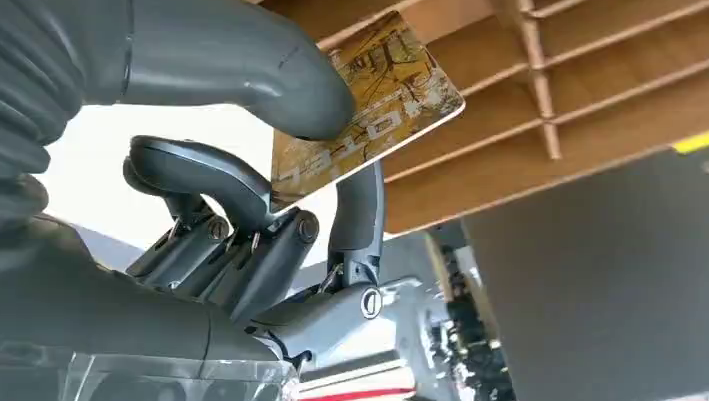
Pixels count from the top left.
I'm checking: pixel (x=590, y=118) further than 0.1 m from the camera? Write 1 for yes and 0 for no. 1
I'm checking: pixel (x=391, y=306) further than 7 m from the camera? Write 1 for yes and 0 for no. 0
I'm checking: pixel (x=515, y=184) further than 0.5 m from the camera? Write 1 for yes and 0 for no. 0
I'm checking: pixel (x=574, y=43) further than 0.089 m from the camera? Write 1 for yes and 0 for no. 1
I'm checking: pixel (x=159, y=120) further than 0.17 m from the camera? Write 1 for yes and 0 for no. 1
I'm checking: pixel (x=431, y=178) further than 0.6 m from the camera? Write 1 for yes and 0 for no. 0
